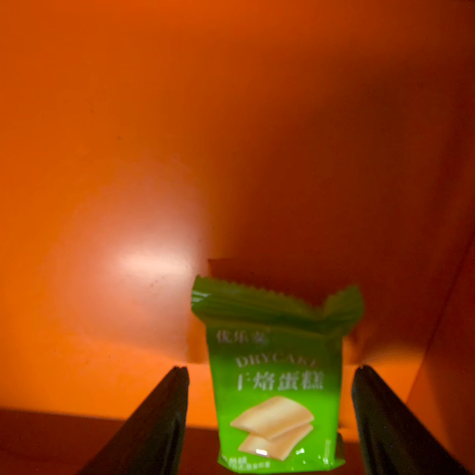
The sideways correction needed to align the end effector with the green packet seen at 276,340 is 0.002 m right.
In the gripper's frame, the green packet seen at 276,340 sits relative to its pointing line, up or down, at 0.023 m up.
